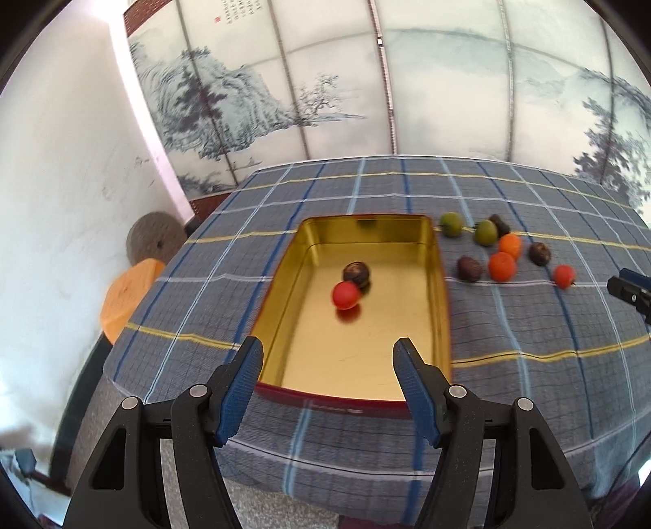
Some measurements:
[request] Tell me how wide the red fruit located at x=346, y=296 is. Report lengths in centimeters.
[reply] about 3.1 centimeters
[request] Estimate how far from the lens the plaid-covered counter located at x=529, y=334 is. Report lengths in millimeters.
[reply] about 202 millimeters
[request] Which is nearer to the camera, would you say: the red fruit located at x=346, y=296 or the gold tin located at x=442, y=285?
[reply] the gold tin
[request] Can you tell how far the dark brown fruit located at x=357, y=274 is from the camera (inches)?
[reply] about 11.3 inches
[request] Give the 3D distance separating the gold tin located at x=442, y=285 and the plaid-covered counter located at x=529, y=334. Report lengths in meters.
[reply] about 0.126 meters
